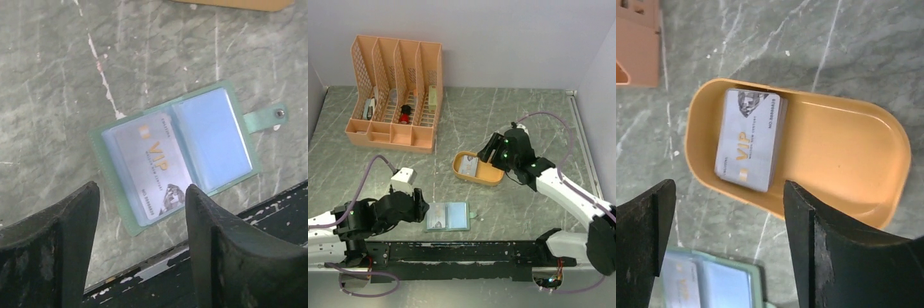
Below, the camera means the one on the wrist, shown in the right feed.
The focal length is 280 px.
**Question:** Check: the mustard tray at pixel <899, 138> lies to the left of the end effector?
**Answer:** no

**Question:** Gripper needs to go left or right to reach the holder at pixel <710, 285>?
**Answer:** Easy: left.

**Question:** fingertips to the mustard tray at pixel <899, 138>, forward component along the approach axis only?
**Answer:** The mustard tray at pixel <899, 138>: 0.058 meters.

